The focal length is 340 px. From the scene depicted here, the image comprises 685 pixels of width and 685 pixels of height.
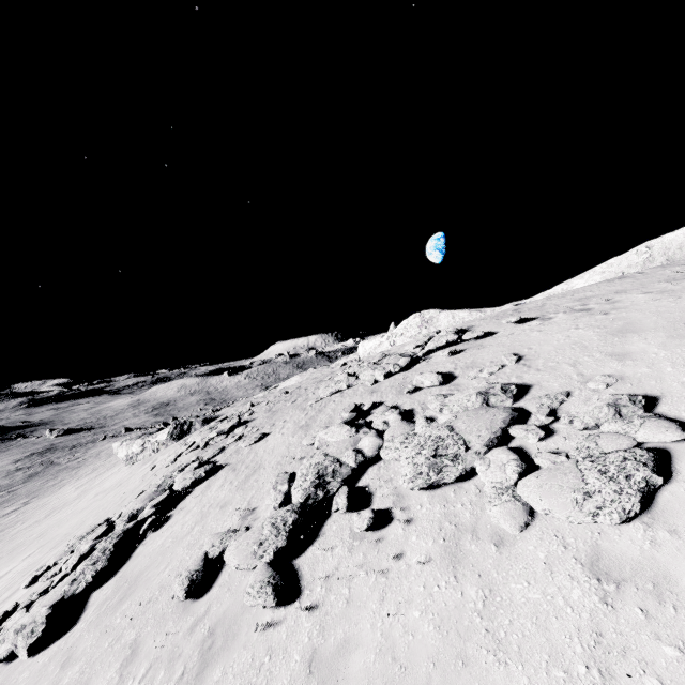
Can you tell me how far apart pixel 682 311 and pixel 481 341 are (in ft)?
19.4

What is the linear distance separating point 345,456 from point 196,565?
14.0 feet

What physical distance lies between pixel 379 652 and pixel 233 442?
1332 cm

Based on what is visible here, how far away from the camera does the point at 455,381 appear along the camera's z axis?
11.0m

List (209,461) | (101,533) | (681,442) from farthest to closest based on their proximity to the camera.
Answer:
(209,461) > (101,533) > (681,442)

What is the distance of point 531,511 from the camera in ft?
18.7

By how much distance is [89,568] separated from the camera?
10062mm

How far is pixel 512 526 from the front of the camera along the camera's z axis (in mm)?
5562

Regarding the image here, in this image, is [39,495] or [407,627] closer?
[407,627]

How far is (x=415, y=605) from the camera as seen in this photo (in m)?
5.23

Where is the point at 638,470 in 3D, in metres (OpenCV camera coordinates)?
(4.51, 1.95, 5.21)

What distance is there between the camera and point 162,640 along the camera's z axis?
6.77 meters

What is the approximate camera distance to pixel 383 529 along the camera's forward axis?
6.87m

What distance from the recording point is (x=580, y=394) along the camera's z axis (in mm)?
7586

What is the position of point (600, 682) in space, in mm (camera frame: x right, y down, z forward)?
(2777, 3651, 3680)

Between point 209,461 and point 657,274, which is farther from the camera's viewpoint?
point 209,461

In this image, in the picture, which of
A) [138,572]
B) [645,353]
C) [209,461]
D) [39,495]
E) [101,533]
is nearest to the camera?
[645,353]

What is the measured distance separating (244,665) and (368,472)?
436cm

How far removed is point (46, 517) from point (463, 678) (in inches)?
1315

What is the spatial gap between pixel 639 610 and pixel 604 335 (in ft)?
23.3

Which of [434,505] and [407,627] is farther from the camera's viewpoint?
[434,505]

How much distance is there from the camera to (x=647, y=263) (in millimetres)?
16344

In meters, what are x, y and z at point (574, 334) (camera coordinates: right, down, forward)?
(6.76, -0.23, 9.99)
